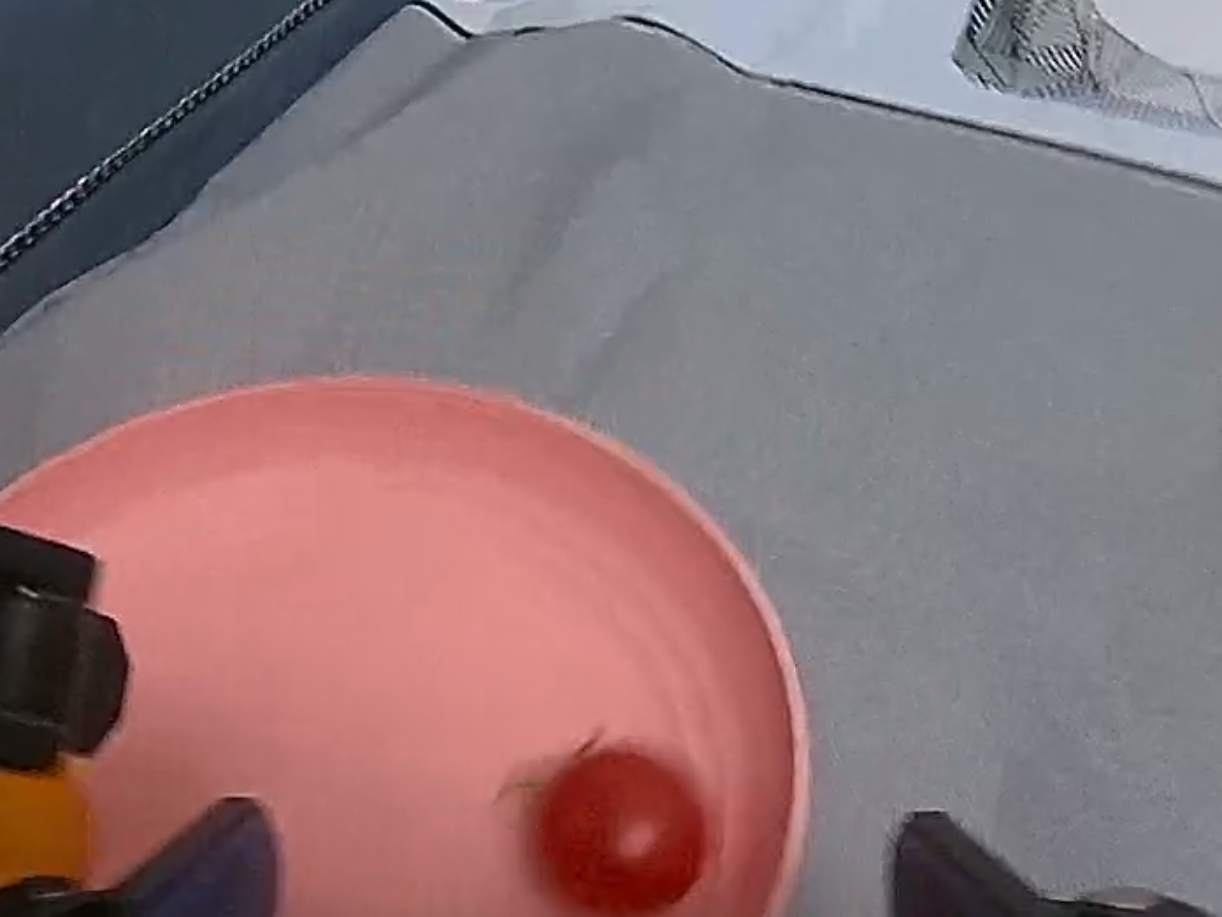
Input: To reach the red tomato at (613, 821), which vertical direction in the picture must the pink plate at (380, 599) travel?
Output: Down.
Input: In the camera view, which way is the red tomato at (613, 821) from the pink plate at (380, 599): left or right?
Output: Right.
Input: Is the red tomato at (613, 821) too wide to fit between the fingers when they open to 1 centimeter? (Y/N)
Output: Y.
